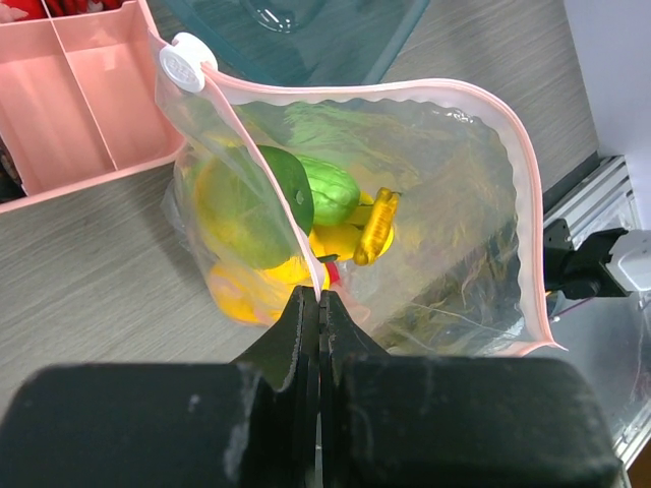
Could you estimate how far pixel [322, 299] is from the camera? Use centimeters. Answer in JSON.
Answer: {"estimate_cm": 13.3}
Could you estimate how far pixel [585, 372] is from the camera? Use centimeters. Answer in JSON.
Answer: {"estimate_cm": 72.6}
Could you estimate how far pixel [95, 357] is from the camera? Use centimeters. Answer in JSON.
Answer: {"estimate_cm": 36.6}
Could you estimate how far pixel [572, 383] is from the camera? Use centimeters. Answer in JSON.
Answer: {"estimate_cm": 3.3}
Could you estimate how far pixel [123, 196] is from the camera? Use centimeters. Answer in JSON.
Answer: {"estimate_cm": 36.7}
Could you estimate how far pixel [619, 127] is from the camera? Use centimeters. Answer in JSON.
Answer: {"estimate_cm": 70.2}
